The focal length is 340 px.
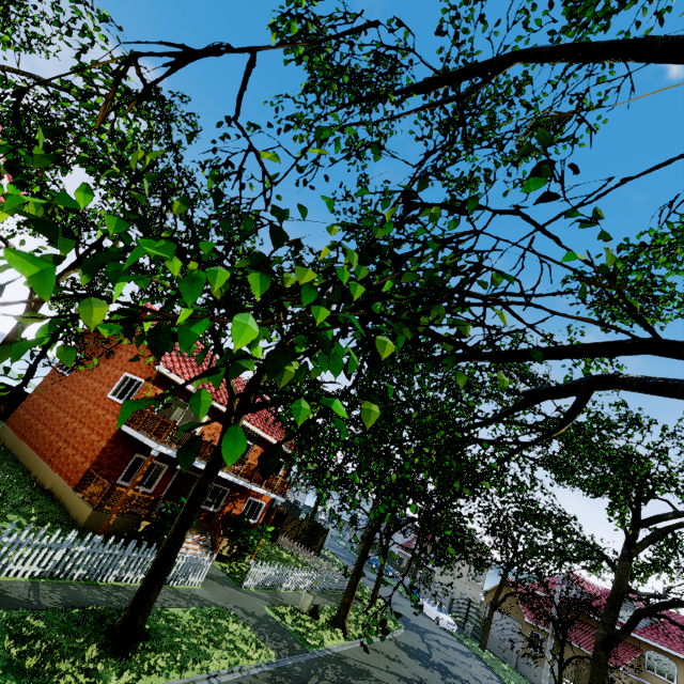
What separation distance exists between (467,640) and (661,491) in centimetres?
2717

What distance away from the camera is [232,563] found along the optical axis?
703 inches

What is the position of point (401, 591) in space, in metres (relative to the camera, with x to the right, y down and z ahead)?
(6.80, 28.62, 39.22)

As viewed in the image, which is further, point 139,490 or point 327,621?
point 327,621

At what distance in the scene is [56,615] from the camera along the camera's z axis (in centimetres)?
796

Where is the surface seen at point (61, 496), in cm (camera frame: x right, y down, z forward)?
(-1161, 639, 1415)

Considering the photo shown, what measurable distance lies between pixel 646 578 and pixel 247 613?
16.9m

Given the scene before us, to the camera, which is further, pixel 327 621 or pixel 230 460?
pixel 327 621

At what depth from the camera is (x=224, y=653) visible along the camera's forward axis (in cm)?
1001

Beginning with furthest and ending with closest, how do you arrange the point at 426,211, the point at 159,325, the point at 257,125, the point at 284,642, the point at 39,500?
1. the point at 39,500
2. the point at 284,642
3. the point at 257,125
4. the point at 426,211
5. the point at 159,325

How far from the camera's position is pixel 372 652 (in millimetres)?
16125

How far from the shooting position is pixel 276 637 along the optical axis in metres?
12.6

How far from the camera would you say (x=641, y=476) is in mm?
12039

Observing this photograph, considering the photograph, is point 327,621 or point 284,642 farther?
point 327,621

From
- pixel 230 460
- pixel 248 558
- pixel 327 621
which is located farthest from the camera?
pixel 248 558

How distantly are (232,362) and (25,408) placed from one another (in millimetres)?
25806

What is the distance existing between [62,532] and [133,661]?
20.3ft

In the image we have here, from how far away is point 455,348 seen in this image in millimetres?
2373

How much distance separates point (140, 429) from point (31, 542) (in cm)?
625

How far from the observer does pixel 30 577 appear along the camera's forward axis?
889 cm

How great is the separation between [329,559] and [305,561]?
11026mm

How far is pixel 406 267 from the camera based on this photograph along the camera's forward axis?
8289 mm

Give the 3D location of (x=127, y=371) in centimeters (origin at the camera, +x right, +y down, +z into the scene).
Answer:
(-1097, 151, 1752)
